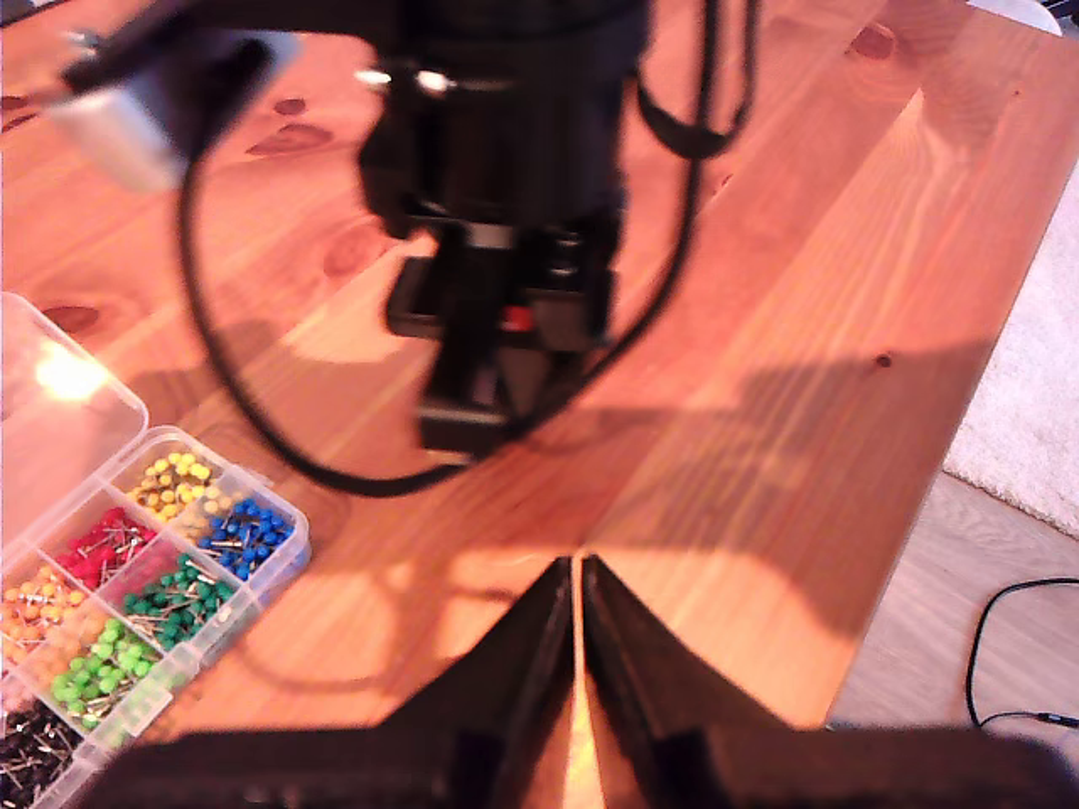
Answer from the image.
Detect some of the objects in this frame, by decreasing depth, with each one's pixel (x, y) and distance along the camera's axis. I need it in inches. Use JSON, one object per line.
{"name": "white rug", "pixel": [1017, 440], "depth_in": 46.6}
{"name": "clear plastic compartment box", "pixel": [135, 555], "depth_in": 8.8}

